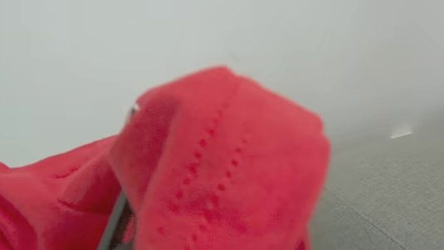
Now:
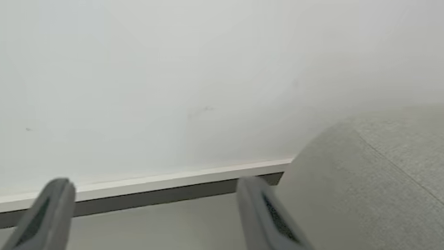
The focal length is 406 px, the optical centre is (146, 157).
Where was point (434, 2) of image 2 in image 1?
[385, 44]
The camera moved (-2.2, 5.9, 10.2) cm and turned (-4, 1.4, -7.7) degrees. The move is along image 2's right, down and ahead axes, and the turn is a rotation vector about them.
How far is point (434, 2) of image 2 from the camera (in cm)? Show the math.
Match in image 1: (385, 44)
Lens distortion: too large to triangulate
Estimated depth ≈ 74.5 cm
